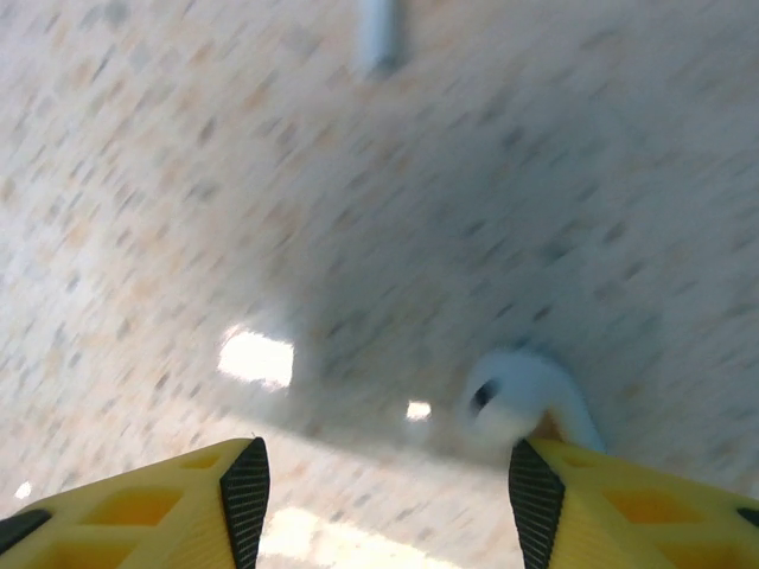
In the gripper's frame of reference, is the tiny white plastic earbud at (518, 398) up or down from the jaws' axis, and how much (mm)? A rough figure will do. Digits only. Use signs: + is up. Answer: +13
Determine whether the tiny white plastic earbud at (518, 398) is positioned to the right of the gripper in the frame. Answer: yes
